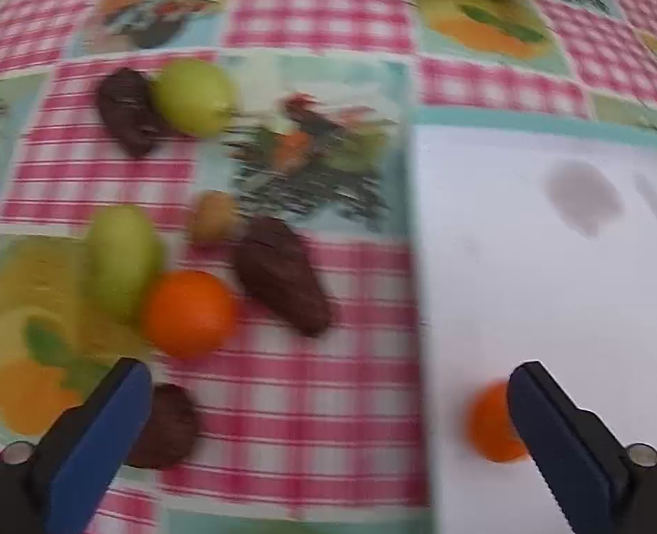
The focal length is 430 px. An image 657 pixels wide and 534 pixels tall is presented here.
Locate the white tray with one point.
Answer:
(599, 290)

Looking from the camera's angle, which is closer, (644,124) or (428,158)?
(428,158)

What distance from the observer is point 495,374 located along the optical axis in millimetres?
180

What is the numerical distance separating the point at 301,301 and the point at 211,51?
16.9 centimetres

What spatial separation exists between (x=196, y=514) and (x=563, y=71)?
13.19 inches

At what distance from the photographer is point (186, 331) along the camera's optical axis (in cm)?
15.4

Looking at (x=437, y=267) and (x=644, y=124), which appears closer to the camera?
(x=437, y=267)

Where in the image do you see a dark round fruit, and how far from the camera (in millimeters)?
(168,426), 146 millimeters

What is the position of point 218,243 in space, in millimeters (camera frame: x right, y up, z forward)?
(-50, 10, 190)

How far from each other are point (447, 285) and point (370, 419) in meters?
0.070

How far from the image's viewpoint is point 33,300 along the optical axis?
0.180 metres

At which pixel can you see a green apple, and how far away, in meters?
(193, 97), 0.189 meters

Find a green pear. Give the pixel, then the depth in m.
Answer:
[123,262], 0.158 m

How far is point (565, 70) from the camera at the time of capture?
0.243 m

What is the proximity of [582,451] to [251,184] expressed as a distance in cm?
18.3

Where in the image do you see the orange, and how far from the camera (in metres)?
[490, 423], 0.150 metres

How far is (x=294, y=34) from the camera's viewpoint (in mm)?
238

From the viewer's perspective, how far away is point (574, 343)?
186mm

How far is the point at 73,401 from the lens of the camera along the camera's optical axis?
167mm

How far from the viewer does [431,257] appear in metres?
0.196

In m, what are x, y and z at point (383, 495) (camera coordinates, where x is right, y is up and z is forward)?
(0.023, -0.097, 0.164)

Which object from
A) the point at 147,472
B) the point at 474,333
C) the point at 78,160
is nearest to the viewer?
the point at 147,472

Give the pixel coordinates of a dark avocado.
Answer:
(284, 276)
